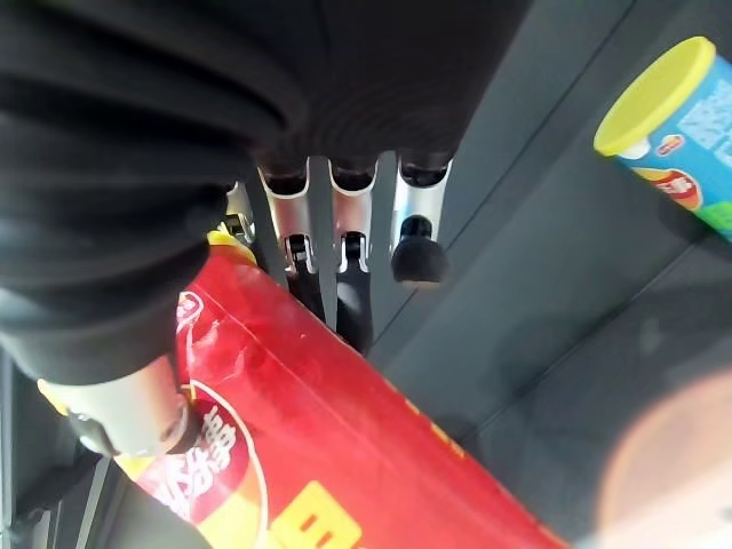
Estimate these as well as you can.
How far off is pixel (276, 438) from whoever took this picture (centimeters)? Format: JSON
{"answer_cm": 10.1}

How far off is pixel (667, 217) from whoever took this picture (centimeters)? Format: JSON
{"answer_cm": 38.3}

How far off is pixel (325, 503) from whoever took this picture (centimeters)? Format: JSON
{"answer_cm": 9.7}

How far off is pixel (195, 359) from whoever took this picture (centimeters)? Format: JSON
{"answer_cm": 10.4}

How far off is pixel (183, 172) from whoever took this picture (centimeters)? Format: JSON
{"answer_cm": 5.8}

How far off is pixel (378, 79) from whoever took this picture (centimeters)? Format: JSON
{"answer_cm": 6.5}

